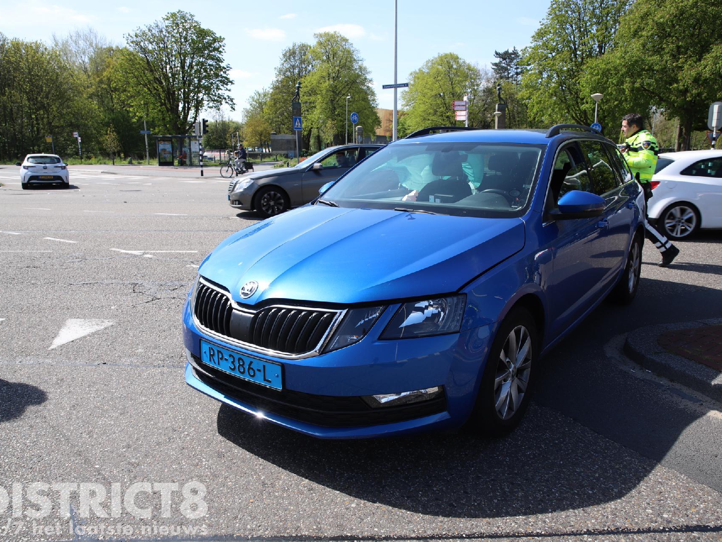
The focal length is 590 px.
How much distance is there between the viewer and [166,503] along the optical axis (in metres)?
2.60

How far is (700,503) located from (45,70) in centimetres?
7032

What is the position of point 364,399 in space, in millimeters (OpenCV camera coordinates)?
(15, 559, 2559)

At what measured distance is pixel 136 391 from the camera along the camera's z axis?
378 centimetres

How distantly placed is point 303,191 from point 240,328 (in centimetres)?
1063

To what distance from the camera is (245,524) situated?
2.44m

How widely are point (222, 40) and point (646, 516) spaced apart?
61.3 metres

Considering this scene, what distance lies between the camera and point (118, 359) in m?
4.37

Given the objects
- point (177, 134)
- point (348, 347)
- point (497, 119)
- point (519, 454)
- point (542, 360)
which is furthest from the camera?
point (177, 134)

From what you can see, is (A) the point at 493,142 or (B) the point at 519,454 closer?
(B) the point at 519,454

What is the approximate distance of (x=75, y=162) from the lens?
58932 mm

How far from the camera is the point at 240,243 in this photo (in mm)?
3404

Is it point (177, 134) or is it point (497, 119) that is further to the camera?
point (177, 134)

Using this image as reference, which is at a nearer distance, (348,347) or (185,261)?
(348,347)

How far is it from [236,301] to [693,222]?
887cm

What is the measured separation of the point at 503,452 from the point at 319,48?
70.8 m

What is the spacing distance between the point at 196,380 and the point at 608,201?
340cm

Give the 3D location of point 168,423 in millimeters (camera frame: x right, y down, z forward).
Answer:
(-1088, 859, 3344)

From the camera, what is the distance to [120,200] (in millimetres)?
17799

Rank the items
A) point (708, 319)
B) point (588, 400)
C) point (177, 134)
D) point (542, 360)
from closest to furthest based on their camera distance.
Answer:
point (588, 400) < point (542, 360) < point (708, 319) < point (177, 134)

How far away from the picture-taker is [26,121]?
61883 mm

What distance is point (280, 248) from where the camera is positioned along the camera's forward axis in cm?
309

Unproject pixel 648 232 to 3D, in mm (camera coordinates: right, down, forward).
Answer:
(3429, -457, 6948)
